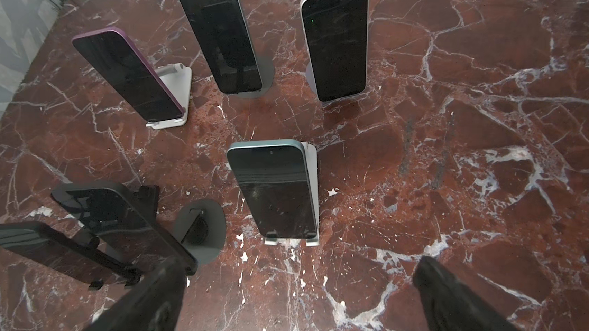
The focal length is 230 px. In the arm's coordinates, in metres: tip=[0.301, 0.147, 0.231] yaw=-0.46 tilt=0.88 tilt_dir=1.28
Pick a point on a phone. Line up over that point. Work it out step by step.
Phone: pixel (106, 47)
Spot straight below the gripper: (331, 247)
Error right in the picture ~ -0.256 m
Error up in the picture ~ 0.220 m
Picture right, in the arm's axes = (cos(yaw), sin(yaw)) = (cos(-0.46), sin(-0.46)) = (0.896, -0.444)
Picture up, in the arm's axes = (-sin(yaw), cos(yaw)) = (0.444, 0.896)
Move = error right * picture right + error up * picture up = -0.256 * (0.896, -0.444) + 0.220 * (0.444, 0.896) = (-0.132, 0.311) m
Goal = tip + move = (0.301, 0.147) + (-0.132, 0.311) = (0.169, 0.458) m
Length of the move = sqrt((-0.132)**2 + 0.311**2) = 0.338 m
Lined up before moving (within 0.02 m)? 0.338 >= 0.02, so no
